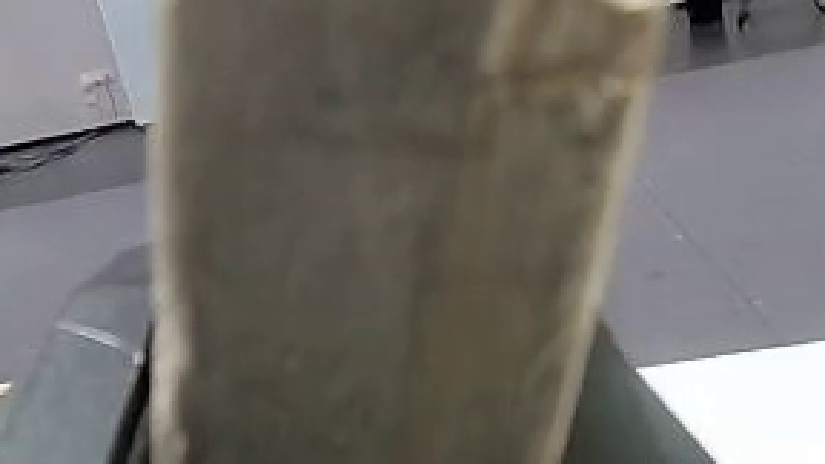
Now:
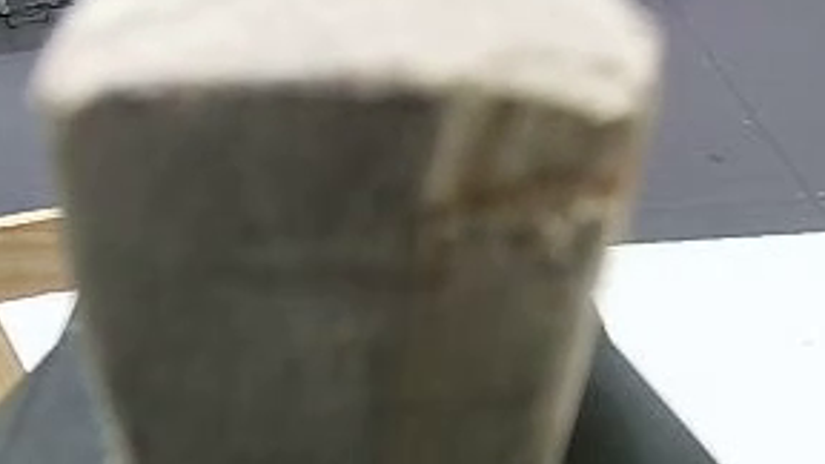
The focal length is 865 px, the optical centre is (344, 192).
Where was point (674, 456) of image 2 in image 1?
on the gripper
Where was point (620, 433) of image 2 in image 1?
on the gripper
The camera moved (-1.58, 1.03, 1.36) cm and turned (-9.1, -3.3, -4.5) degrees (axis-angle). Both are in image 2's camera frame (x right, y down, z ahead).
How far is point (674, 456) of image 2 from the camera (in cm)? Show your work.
Same point in image 1: it moves with the camera, so can't triangulate
Depth by eye ≈ 6.5 cm
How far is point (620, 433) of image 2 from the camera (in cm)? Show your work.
Same point in image 1: it moves with the camera, so can't triangulate
Depth by eye ≈ 6.6 cm
